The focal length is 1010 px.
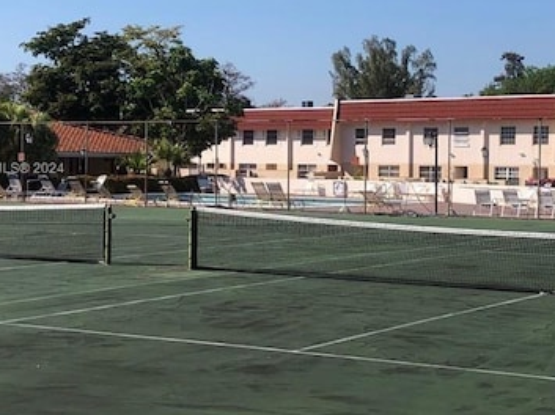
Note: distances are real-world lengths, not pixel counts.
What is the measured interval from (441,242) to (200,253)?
21.6 ft

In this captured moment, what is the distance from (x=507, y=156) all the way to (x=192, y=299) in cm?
4028

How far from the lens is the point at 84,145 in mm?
55500

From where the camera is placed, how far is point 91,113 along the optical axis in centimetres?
6639

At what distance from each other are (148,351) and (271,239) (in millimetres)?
13540

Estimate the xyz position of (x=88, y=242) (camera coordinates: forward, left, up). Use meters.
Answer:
(22.12, 4.04, -0.75)

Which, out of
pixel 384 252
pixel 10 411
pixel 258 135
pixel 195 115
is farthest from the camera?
pixel 258 135

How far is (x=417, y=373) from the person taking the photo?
357 inches

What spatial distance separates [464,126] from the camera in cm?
5396

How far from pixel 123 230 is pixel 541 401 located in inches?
776

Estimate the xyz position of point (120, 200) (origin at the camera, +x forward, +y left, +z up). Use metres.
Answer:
(41.27, 6.30, 0.30)

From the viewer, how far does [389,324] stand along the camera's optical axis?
11.7 meters

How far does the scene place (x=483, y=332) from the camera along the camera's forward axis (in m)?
11.2

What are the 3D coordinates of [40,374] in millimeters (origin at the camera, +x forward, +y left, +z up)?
(9026, 2054, -1452)

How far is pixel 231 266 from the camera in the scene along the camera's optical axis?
17965mm

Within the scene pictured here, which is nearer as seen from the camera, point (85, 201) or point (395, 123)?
point (85, 201)

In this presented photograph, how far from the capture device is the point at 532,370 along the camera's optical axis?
914 centimetres

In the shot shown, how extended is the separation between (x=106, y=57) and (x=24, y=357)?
60260 mm

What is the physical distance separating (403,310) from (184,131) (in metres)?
38.3

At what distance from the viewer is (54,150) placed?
48.7 metres

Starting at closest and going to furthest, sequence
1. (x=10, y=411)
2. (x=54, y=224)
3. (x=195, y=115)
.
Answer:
(x=10, y=411) < (x=54, y=224) < (x=195, y=115)

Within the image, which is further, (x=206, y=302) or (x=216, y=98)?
(x=216, y=98)

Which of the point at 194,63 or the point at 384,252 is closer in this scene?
the point at 384,252
